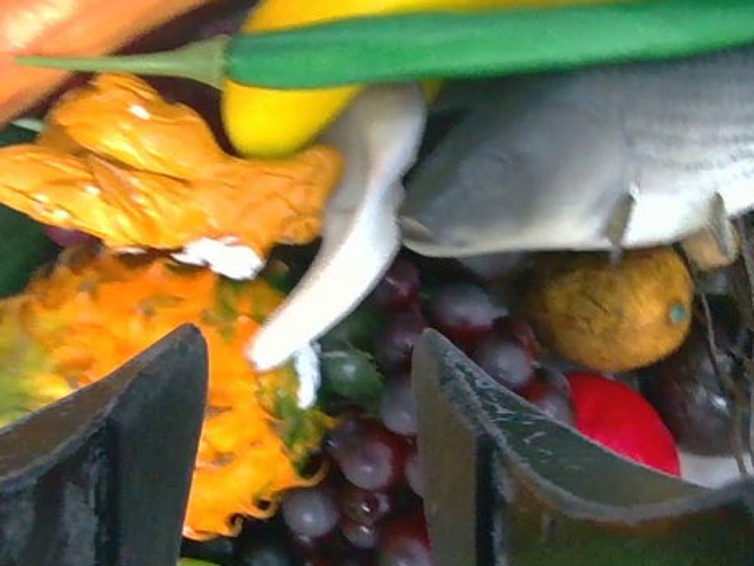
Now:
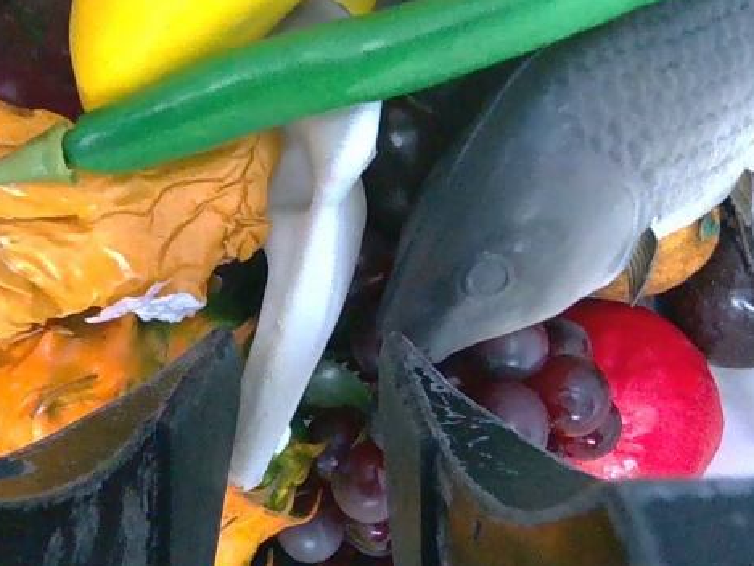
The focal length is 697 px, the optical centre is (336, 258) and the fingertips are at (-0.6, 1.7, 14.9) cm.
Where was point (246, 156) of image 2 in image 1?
[316, 167]
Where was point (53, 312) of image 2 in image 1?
[155, 241]
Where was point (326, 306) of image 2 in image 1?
[357, 285]
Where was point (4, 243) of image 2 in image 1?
[134, 182]
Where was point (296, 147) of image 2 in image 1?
[355, 167]
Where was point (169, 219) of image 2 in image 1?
[250, 195]
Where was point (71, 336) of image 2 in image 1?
[173, 268]
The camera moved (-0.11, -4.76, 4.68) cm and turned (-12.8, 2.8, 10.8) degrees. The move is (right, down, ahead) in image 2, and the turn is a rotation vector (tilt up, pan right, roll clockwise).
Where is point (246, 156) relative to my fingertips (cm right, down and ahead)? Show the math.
In image 1: (316, 167)
Lens distortion: small
Corrected for the turn = (316, 167) rotated by (12.8, -2.8, -10.8) degrees = (247, 11)
Parallax in y = 11 − 156 = -145 px
Pixels from centre = 11 − 258 = -247 px
Depth = (focal length × move down − pixels from centre × move ahead) / parallax = (697 × (-4.76) − (-247) × 4.68) / (-145) = (-3317.72 − (-1155.96)) / (-145) = -2161.76 / (-145) = 14.9 cm
Right of the camera = (x − centre x) × depth / focal length = (246 − 336) × 14.9 / 697 = -1.9 cm
Down from the camera = (y − centre y) × depth / focal length = (156 − 258) × 14.9 / 697 = -2.2 cm
From the fingertips = (right, down, depth) − fingertips = (-1.9, -2.2, 14.9) − (-0.6, 1.7, 14.9) = (-1.3, -3.9, 0.0) cm
Between the fingers? no
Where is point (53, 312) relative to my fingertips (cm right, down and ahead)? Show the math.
In image 1: (155, 241)
Lens distortion: small
Corrected for the turn = (155, 241) rotated by (12.8, -2.8, -10.8) degrees = (98, 121)
Parallax in y = 121 − 312 = -191 px
Pixels from centre = 121 − 258 = -137 px
Depth = (focal length × move down − pixels from centre × move ahead) / parallax = (697 × (-4.76) − (-137) × 4.68) / (-191) = (-3317.72 − (-641.16)) / (-191) = -2676.56 / (-191) = 14.0 cm
Right of the camera = (x − centre x) × depth / focal length = (53 − 336) × 14.0 / 697 = -5.7 cm
Down from the camera = (y − centre y) × depth / focal length = (312 − 258) × 14.0 / 697 = 1.1 cm
From the fingertips = (right, down, depth) − fingertips = (-5.7, 1.1, 14.0) − (-0.6, 1.7, 14.9) = (-5.1, -0.6, -0.9) cm
Between the fingers? no
